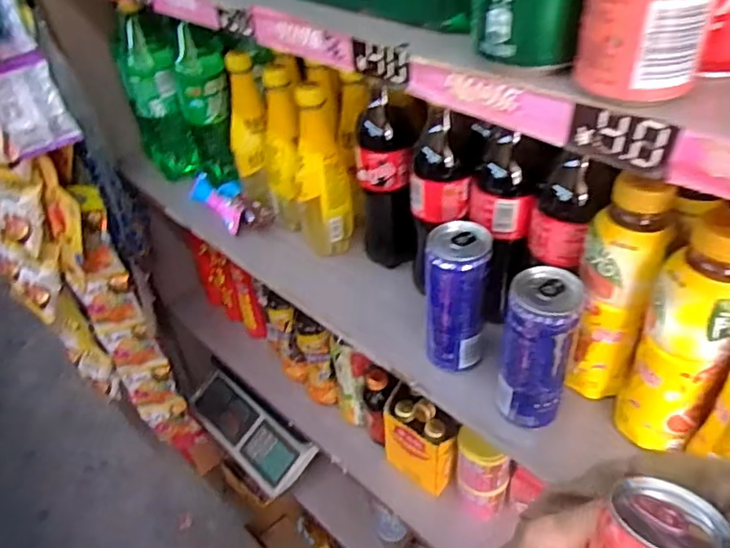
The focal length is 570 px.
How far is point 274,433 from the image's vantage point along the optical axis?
1187 mm

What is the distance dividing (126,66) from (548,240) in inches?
23.46

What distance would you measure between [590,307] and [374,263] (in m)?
0.304

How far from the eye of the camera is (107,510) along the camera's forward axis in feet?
5.269

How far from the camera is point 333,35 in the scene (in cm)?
40.2

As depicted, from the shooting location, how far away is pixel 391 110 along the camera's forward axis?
569mm

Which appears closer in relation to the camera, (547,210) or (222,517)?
(547,210)

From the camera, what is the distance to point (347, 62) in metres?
0.401

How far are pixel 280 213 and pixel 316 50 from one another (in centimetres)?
34.2

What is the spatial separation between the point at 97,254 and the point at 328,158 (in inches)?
18.96

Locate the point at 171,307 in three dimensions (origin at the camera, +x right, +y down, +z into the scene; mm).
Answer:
(-386, 67, 1139)

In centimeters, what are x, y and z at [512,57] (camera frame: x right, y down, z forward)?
(8.0, -11.8, 31.1)

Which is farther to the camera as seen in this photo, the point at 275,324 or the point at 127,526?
the point at 127,526

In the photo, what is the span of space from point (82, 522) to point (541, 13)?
177.0 centimetres

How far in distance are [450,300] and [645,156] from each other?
0.241m

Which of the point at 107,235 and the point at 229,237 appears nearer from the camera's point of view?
the point at 229,237

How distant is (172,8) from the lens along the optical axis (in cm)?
52.9

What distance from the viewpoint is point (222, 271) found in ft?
3.255

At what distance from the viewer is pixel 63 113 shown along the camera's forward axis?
0.759 meters

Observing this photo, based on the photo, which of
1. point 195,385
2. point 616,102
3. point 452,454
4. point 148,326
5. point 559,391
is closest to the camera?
point 616,102

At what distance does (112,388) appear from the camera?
3.696 feet

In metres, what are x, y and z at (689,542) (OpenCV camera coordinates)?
(0.145, 0.120, 0.255)

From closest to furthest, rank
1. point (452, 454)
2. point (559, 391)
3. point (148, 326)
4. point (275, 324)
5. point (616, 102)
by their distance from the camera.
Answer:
point (616, 102) < point (559, 391) < point (452, 454) < point (275, 324) < point (148, 326)
